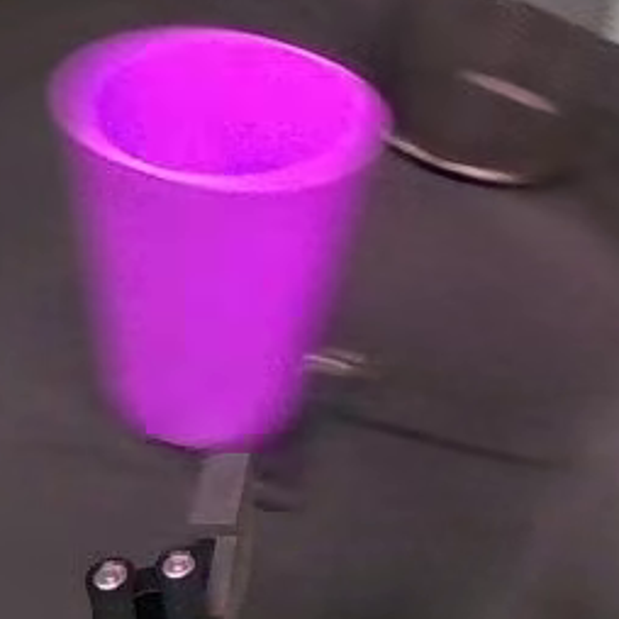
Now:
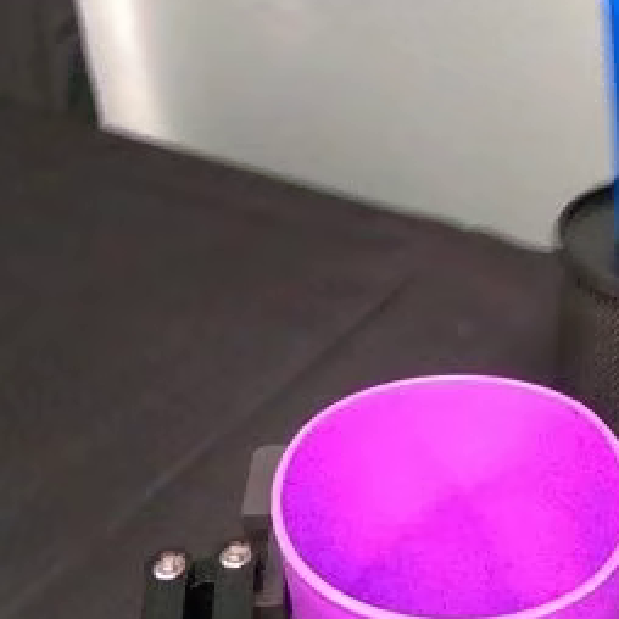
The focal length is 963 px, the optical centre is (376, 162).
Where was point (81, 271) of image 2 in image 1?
out of view
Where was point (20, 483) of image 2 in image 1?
out of view
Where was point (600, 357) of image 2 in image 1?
out of view
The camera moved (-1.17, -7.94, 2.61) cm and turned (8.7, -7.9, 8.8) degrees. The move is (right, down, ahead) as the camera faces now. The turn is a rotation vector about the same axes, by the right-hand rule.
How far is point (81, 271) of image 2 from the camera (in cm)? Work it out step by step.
Same point in image 1: out of view, so can't triangulate
Depth by eye ≈ 48.9 cm
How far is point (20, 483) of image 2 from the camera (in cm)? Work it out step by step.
Same point in image 1: out of view, so can't triangulate
Depth by eye ≈ 35.2 cm
